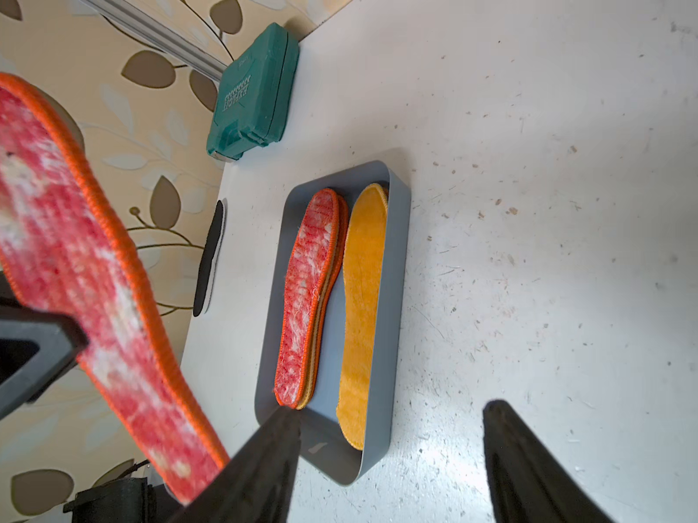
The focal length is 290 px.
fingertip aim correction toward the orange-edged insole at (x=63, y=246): left by 144 mm, then up by 34 mm
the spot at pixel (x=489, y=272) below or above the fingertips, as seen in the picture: above
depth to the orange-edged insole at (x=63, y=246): 129 mm
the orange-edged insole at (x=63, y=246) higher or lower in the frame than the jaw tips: higher
